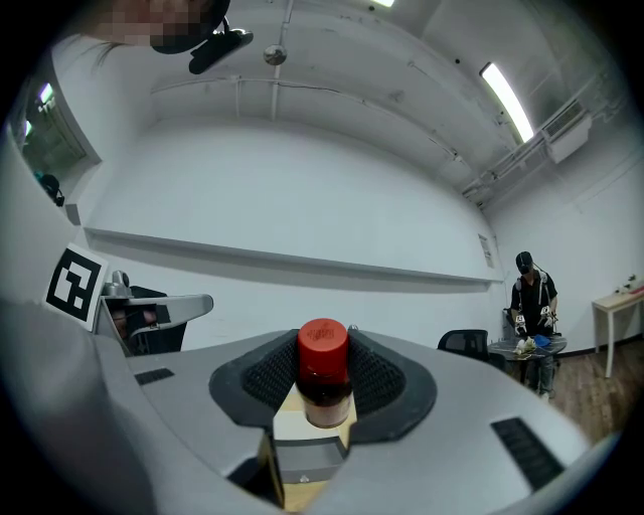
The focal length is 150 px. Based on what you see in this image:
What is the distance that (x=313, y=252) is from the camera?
95.2 cm

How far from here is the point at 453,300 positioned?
1384 millimetres

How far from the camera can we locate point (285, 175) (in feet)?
3.679

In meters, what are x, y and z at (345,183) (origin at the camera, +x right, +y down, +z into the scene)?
(0.204, -0.640, 1.263)

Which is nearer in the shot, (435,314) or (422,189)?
(435,314)

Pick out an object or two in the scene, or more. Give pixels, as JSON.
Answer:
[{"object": "red cap", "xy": [324, 375]}]

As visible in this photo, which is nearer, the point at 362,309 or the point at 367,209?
the point at 362,309

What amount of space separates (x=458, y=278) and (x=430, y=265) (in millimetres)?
570

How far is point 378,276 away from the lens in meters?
1.219

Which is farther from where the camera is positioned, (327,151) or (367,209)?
(327,151)

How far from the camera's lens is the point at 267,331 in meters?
0.857

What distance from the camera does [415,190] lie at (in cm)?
157.2

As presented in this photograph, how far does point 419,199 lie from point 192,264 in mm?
2232

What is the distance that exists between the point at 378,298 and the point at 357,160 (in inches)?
55.09

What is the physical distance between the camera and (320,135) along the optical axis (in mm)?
1476

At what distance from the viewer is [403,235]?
1.231 m

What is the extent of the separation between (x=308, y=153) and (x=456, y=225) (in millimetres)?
2032

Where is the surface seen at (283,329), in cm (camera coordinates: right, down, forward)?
(-24.8, 46.5, 88.9)
